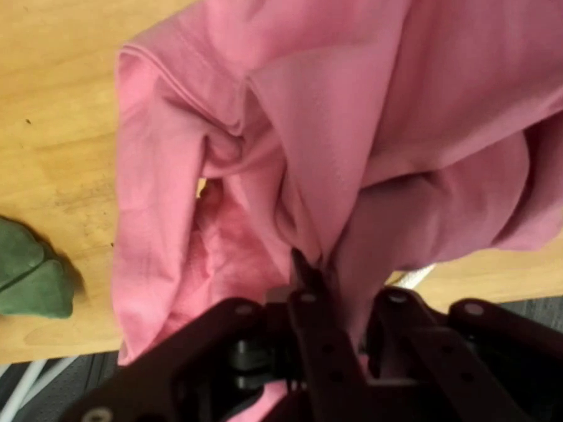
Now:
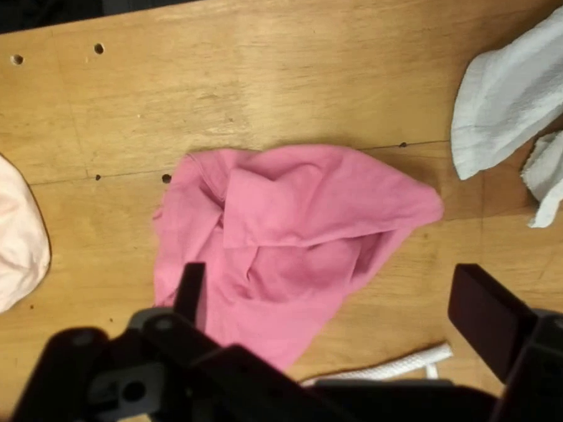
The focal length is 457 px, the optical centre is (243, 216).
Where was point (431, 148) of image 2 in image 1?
out of view
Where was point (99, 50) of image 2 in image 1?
out of view
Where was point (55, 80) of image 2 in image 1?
out of view
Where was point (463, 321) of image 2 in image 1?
on the gripper
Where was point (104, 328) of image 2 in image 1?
[24, 133]
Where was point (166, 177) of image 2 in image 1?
out of view
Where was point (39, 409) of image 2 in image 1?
on the gripper
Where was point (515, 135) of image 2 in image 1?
out of view
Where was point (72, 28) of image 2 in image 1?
out of view
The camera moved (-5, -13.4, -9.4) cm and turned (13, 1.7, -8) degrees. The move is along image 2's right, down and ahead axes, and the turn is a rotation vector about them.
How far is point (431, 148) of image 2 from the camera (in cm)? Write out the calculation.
Same point in image 1: out of view, so can't triangulate
Estimated depth ~ 40.1 cm
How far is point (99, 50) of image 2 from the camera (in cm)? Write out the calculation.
Same point in image 1: out of view, so can't triangulate
Estimated depth ~ 41.2 cm
